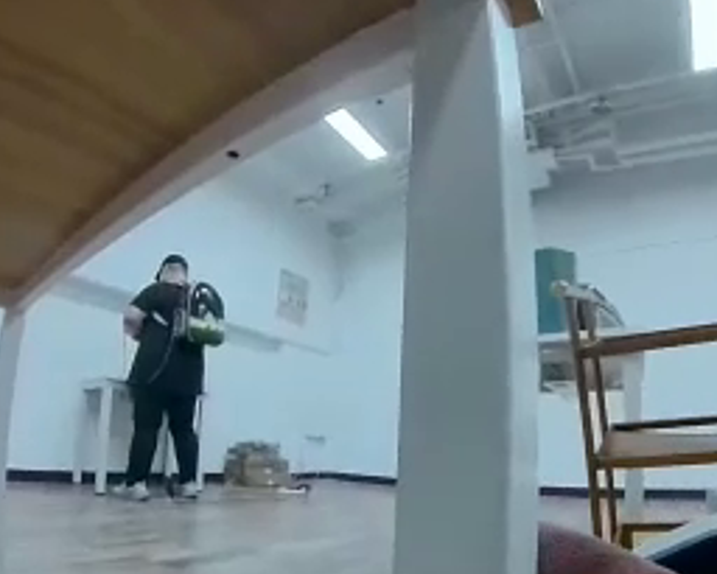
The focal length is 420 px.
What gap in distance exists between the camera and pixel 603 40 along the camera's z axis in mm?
2995

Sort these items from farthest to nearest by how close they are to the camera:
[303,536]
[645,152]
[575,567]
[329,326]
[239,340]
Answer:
[329,326] > [239,340] > [645,152] > [303,536] > [575,567]

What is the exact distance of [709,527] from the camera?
0.160 meters

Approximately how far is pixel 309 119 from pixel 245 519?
2089 mm

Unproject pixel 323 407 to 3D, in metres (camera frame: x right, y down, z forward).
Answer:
(-0.415, 1.355, 4.666)

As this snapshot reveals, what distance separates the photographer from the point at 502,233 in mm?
169

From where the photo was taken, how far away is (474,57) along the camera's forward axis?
0.212 meters

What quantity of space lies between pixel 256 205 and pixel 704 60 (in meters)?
3.964

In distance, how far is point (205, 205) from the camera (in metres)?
3.894

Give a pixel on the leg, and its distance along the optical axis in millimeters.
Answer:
(466,317), 167 millimeters

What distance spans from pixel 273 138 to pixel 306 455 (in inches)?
176.18

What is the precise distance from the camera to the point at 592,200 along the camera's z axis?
3661mm

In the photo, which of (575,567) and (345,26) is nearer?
(575,567)

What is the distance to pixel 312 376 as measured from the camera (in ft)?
15.377

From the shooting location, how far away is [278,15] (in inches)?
12.03

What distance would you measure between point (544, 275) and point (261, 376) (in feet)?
11.150

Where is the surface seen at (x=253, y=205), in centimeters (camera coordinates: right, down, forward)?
(-106.8, -84.2, 437.8)

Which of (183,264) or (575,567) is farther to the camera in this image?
(183,264)
